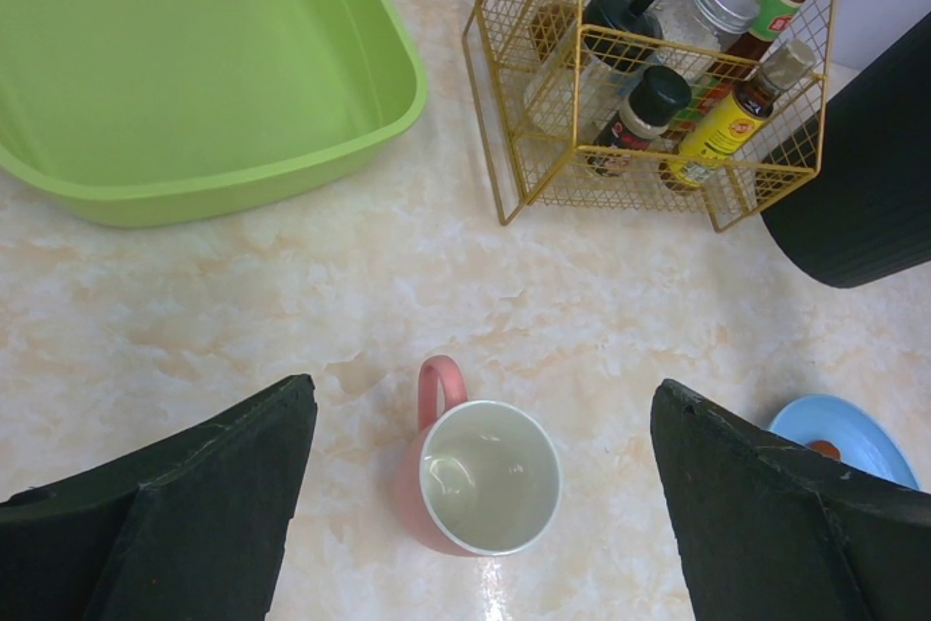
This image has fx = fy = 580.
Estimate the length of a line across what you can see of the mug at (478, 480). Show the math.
Real size ≈ 8.3 cm
Opposite edges: (461, 555), (497, 402)
Size in pixels = √((497 − 461)² + (555 − 402)²) = 157 px
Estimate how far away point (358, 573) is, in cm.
35.9
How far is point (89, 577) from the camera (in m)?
0.07
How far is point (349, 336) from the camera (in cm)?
41.3
